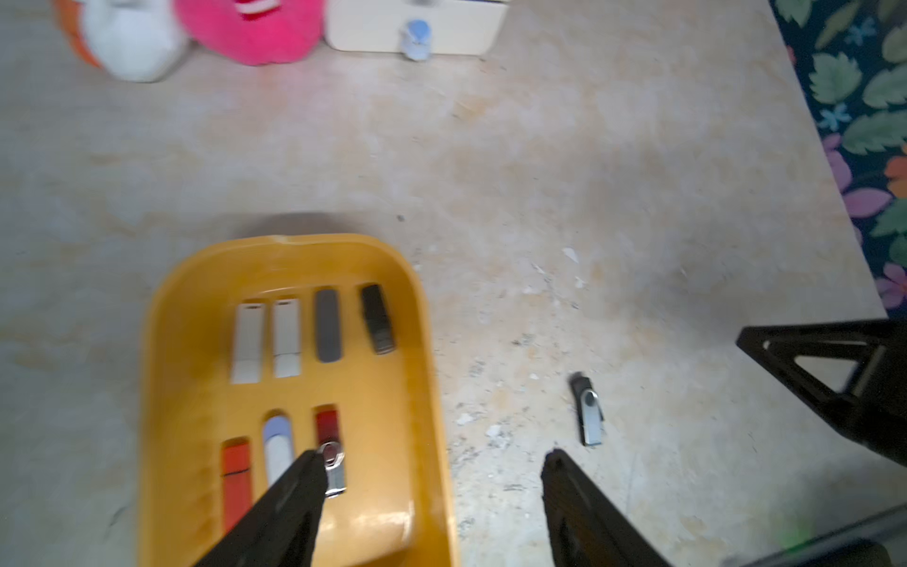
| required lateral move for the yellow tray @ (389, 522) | Left |
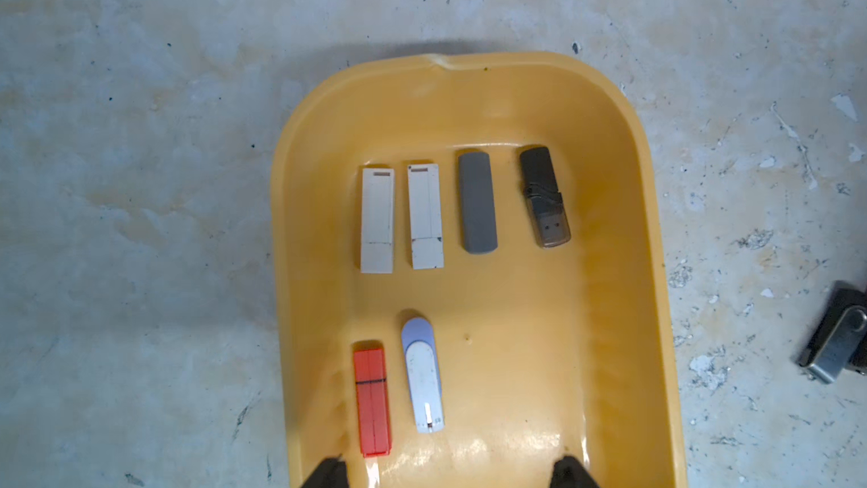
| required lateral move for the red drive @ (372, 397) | Left |
